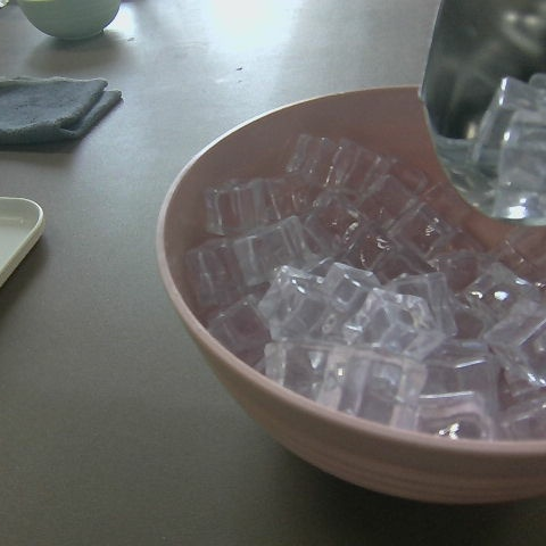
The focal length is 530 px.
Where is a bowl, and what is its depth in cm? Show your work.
Pixel: (68, 19)
Opposite edges: (29, 19), (113, 19)
Apparent span = 113 - 29 = 84 px
Physical span: about 10.3 cm
Depth = focal length * physical span / apparent span = 530 * 10.3 / 84 = 65.0 cm
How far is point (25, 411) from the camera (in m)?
0.26
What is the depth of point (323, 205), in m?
0.26
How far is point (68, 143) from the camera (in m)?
0.47
